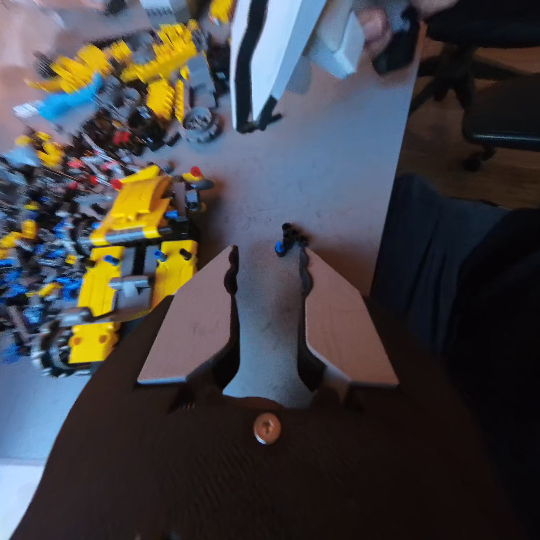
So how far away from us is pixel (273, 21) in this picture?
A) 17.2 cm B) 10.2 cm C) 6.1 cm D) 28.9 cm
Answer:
B
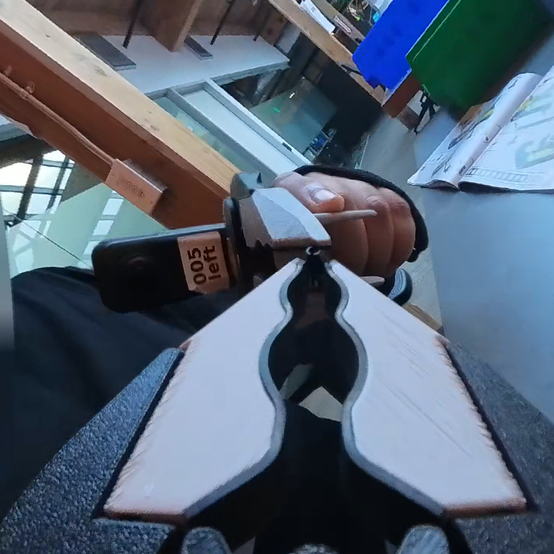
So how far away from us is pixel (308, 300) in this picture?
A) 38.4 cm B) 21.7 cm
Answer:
B
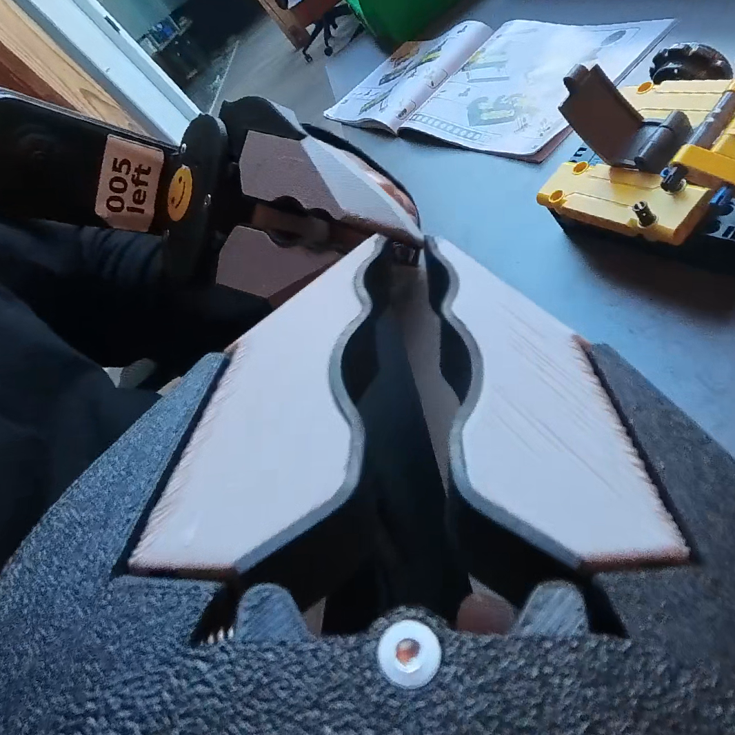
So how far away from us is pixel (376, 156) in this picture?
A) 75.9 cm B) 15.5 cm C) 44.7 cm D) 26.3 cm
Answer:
C
